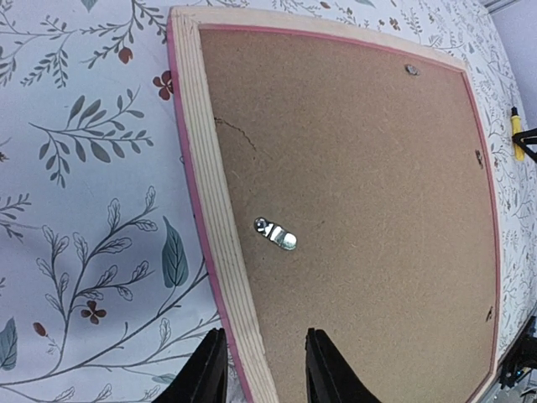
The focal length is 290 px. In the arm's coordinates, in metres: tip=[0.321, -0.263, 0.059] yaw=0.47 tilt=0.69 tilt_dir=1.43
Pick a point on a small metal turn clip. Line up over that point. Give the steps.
Small metal turn clip: at (267, 228)
Where the gripper would land: (234, 315)
Gap right in the image ~ 0.019 m
Gap up in the image ~ 0.041 m
Image right, in the arm's axes = (cos(yaw), sin(yaw)) = (cos(0.47), sin(0.47)) = (0.892, 0.453)
Image up, in the arm's axes = (-sin(yaw), cos(yaw)) = (-0.453, 0.892)
Move = gap right * image right + gap up * image up = 0.019 * (0.892, 0.453) + 0.041 * (-0.453, 0.892) = (-0.002, 0.045) m
Target = tip + move = (0.321, -0.263) + (-0.002, 0.045) = (0.319, -0.218) m
Distance to move = sqrt((-0.002)**2 + 0.045**2) = 0.045 m
Lined up already (within 0.02 m)? 0.045 >= 0.02, so no
